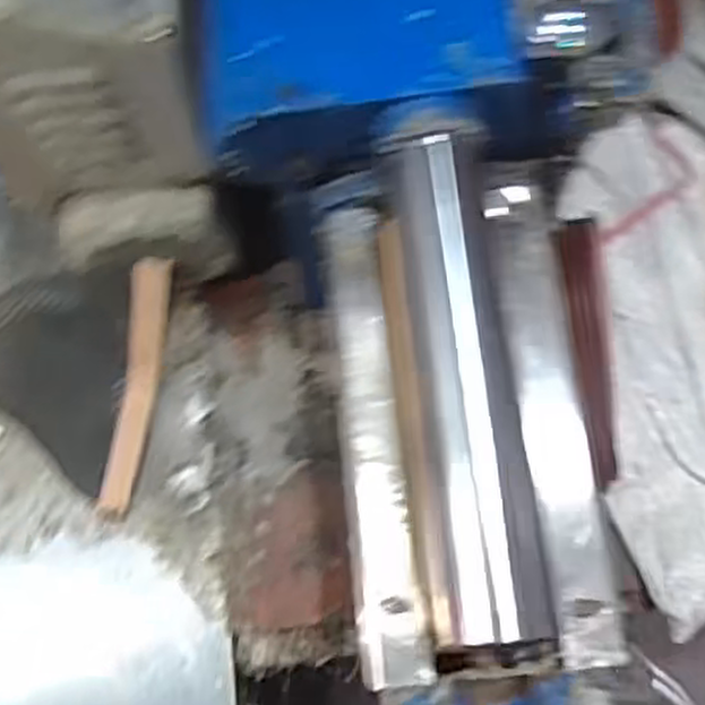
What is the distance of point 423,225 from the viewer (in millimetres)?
451

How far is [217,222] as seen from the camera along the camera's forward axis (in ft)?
2.152

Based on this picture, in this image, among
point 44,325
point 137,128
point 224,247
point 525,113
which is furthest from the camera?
point 44,325

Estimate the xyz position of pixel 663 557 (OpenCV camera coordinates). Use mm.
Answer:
(243, 159, 700)

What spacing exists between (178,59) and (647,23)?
31.2 cm

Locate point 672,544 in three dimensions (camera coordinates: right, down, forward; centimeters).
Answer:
(25.2, 15.0, 70.4)

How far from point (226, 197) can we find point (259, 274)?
0.107 meters

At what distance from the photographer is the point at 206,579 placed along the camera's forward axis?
72.5 cm

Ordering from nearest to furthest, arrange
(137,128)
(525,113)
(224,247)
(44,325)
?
(525,113) → (137,128) → (224,247) → (44,325)

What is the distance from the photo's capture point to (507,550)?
0.402m

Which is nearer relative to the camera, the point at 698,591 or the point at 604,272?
the point at 698,591

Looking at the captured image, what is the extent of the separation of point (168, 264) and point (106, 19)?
9.70 inches

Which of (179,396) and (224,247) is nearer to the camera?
(224,247)

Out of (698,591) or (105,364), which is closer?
(698,591)

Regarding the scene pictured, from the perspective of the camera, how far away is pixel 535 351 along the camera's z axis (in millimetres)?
485

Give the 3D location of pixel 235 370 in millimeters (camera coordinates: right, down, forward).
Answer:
(-103, 15, 765)

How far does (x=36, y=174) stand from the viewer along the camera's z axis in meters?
0.601

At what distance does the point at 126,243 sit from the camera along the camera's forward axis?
26.40 inches

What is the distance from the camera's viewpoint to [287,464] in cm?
73.6

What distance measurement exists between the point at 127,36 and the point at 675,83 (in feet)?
1.853

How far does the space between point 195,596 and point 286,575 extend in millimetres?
80

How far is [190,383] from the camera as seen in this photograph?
0.770 m

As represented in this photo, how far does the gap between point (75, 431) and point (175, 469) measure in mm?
109
